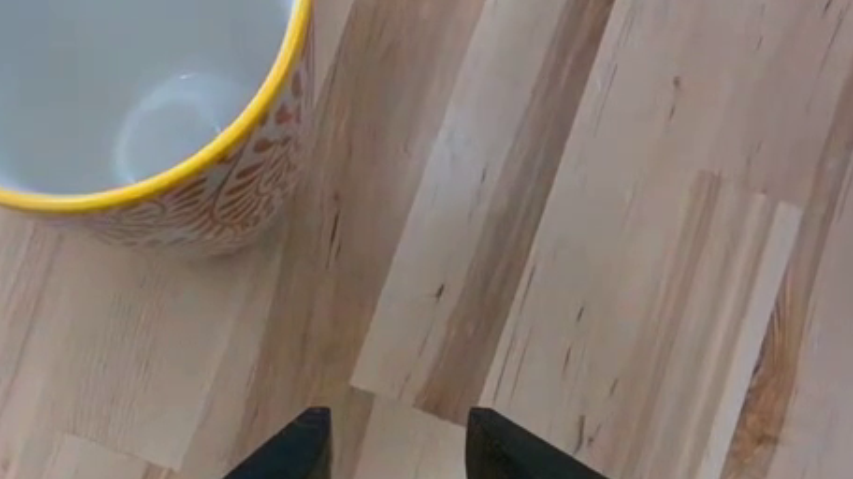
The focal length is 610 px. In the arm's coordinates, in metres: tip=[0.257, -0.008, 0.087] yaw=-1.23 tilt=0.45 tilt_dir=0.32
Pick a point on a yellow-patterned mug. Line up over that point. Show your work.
Yellow-patterned mug: pixel (96, 103)
Where the gripper would land: (382, 415)
Error right in the picture ≈ -0.093 m
Error up in the picture ≈ 0.102 m
Picture right, in the arm's axes = (cos(yaw), sin(yaw)) = (cos(-1.23), sin(-1.23)) = (0.334, -0.942)
Picture up, in the arm's axes = (-sin(yaw), cos(yaw)) = (0.942, 0.334)
Move = error right * picture right + error up * picture up = -0.093 * (0.334, -0.942) + 0.102 * (0.942, 0.334) = (0.065, 0.122) m
Goal = tip + move = (0.257, -0.008) + (0.065, 0.122) = (0.322, 0.114) m
Length of the move = sqrt(0.065^2 + 0.122^2) = 0.138 m
Lined up to begin with (within 0.02 m)? 0.138 >= 0.02, so no
